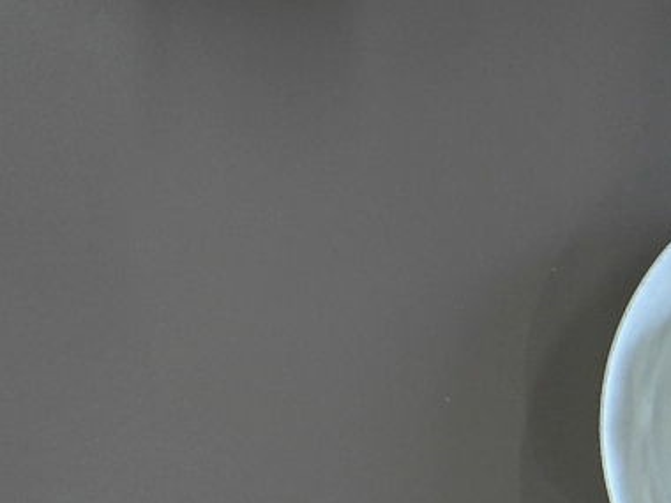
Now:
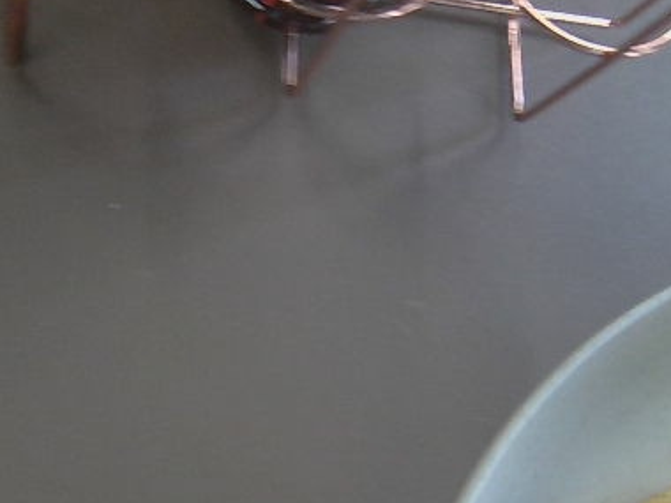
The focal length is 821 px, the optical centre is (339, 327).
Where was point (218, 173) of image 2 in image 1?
out of view
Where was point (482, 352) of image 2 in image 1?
out of view
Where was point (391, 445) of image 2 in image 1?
out of view
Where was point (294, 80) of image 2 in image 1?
out of view
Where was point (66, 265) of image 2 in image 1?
out of view
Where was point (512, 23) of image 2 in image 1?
out of view
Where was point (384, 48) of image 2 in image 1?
out of view
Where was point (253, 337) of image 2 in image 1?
out of view
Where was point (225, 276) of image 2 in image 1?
out of view
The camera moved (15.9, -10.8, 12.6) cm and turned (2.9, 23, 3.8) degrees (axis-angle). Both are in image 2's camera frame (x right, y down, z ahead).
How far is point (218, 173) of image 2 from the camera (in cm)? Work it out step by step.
Match in image 1: out of view, so can't triangulate
Depth by eye ~ 27.4 cm
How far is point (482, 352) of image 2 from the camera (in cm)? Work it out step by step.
Match in image 1: out of view, so can't triangulate
Depth by eye ~ 29.8 cm
